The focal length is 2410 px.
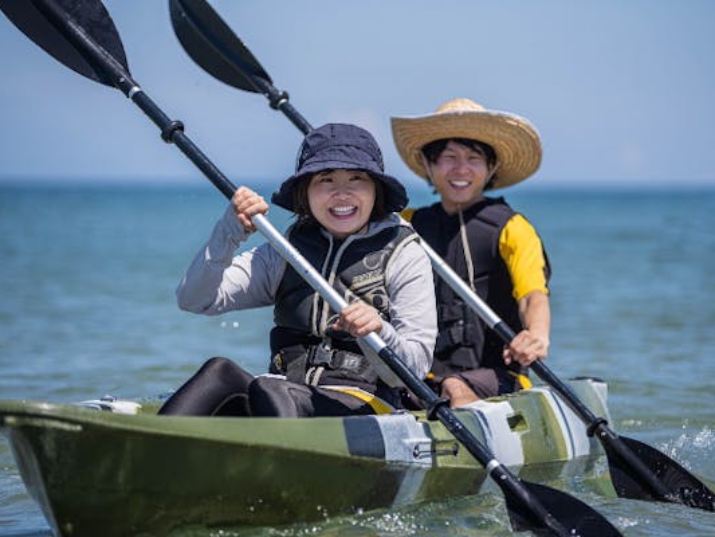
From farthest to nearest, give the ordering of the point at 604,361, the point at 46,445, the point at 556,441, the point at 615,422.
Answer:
the point at 604,361
the point at 615,422
the point at 556,441
the point at 46,445

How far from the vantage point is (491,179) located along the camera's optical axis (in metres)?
11.7

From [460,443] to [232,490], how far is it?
53.0 inches

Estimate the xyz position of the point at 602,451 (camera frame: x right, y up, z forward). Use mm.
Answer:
(1089, -812, 10672)

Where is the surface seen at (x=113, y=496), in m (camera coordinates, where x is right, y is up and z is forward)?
(-0.69, -0.65, 6.84)

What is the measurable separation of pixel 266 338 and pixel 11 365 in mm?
5555

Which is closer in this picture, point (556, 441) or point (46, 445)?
point (46, 445)

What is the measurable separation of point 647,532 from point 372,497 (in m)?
1.37

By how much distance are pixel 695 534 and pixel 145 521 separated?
8.50ft

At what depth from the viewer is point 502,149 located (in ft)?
36.9

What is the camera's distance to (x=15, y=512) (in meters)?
9.31

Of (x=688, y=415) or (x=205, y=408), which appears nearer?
(x=205, y=408)

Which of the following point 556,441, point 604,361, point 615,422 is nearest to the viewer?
point 556,441

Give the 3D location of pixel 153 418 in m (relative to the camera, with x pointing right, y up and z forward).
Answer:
(-0.57, -0.42, 6.76)

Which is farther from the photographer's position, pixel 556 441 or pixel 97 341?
pixel 97 341

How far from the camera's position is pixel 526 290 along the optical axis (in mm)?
10284

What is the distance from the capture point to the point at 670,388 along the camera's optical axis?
16016 millimetres

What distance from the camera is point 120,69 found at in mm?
9351

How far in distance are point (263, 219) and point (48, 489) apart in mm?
1699

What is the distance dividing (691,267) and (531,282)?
2927 cm

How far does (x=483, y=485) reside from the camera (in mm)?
8848

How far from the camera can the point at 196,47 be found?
1107 centimetres

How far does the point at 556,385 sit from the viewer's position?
978 cm
